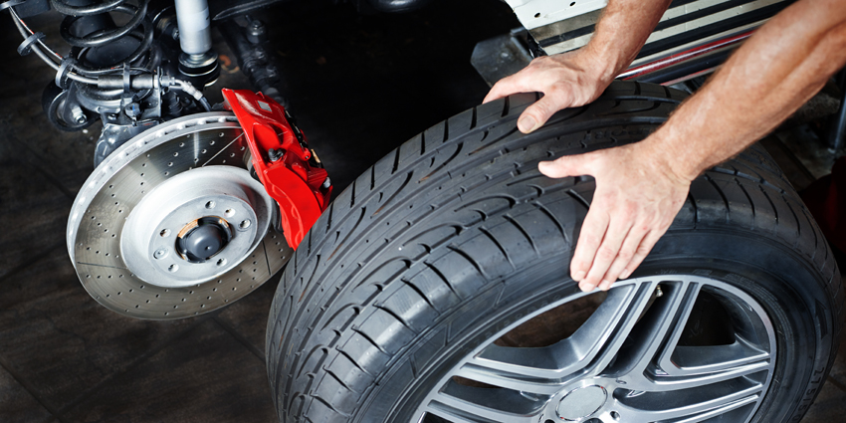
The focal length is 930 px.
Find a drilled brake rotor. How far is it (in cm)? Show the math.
Location: (174, 222)
Edges: (85, 286), (248, 172)
Apparent size = sqrt((248 - 85)**2 + (286 - 172)**2) = 199 px
Actual size ~ 28.7 cm
Distance = focal length * actual size / apparent size = 930 * 28.7 / 199 = 134.1 cm
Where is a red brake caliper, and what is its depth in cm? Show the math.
Location: (281, 162)
Edges: (245, 91), (313, 224)
Apparent size = sqrt((313 - 245)**2 + (224 - 91)**2) = 149 px
Actual size ~ 20.5 cm
Distance = focal length * actual size / apparent size = 930 * 20.5 / 149 = 128.0 cm
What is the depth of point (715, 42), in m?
1.44
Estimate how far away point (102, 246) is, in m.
1.34
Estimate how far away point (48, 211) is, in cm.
163.2
